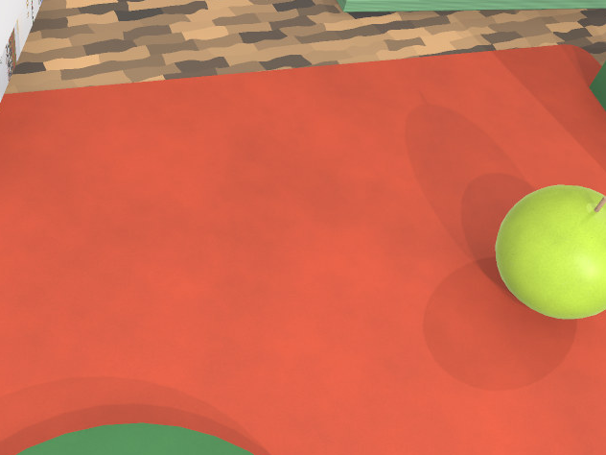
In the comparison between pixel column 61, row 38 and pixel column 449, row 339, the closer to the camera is pixel column 449, row 339.
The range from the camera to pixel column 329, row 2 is 24.5 in.
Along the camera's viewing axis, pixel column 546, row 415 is 16.1 in out.
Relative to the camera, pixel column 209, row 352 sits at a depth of 15.3 in.
